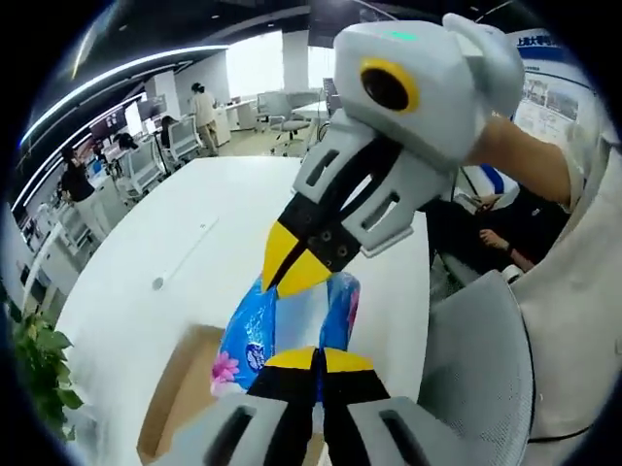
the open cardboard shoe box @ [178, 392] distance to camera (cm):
22
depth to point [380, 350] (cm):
30
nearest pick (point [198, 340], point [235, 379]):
point [235, 379]
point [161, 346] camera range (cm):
29
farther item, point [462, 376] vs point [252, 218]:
point [252, 218]
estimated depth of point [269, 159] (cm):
80
